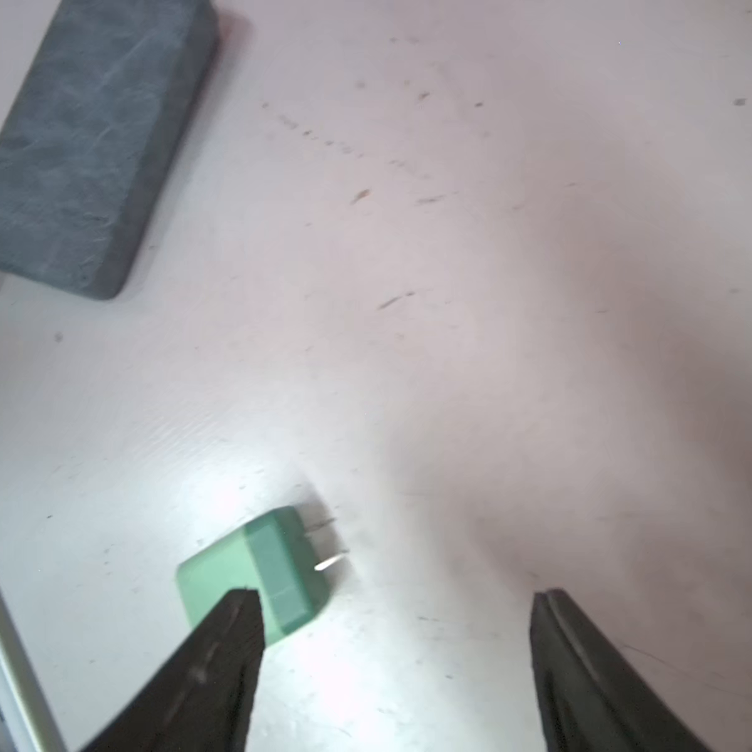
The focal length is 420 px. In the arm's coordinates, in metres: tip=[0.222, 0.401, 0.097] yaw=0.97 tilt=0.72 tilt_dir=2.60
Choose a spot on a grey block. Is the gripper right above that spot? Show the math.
Grey block: at (75, 170)
Spot straight below the gripper: (420, 560)
Error right in the image ≈ -0.164 m
Error up in the image ≈ 0.163 m
Image right, in the arm's axes = (cos(yaw), sin(yaw)) = (cos(0.97), sin(0.97)) = (0.565, 0.825)
Image up, in the arm's axes = (-sin(yaw), cos(yaw)) = (-0.825, 0.565)
Move = error right × image right + error up × image up = -0.164 × (0.565, 0.825) + 0.163 × (-0.825, 0.565) = (-0.227, -0.043) m
Target = tip + move = (0.222, 0.401) + (-0.227, -0.043) = (-0.005, 0.358) m
Distance to move = √((-0.227)² + (-0.043)²) = 0.231 m
Lined up (within 0.02 m)? 0.231 ≥ 0.02, so no
